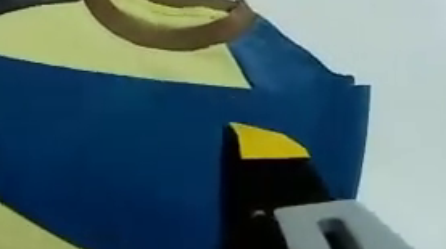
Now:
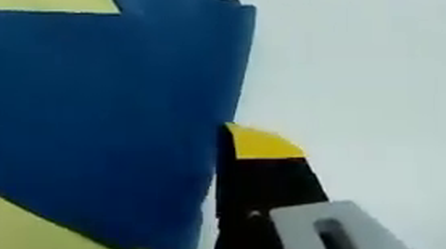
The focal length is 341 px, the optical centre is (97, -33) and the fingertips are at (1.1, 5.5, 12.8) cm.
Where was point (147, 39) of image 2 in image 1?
[272, 116]
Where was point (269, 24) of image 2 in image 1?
[375, 102]
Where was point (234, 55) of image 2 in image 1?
[352, 136]
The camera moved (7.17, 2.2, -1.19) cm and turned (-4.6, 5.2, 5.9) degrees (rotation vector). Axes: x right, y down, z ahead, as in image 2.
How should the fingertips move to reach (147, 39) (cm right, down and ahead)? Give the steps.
In image 1: (272, 116)
Lens distortion: too large to triangulate
Depth by eye ~ 20.0 cm
Right of the camera ~ 3.0 cm
Down from the camera ~ 4.4 cm
From the fingertips = (right, down, depth) - fingertips = (3.0, 4.4, 20.0) - (1.1, 5.5, 12.8) = (1.9, -1.1, 7.2) cm
Between the fingers? no
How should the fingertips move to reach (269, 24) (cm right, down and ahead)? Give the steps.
In image 1: (375, 102)
Lens distortion: too large to triangulate
Depth by eye ~ 20.1 cm
Right of the camera ~ 11.3 cm
Down from the camera ~ 3.8 cm
From the fingertips = (right, down, depth) - fingertips = (11.3, 3.8, 20.1) - (1.1, 5.5, 12.8) = (10.2, -1.7, 7.3) cm
Between the fingers? no
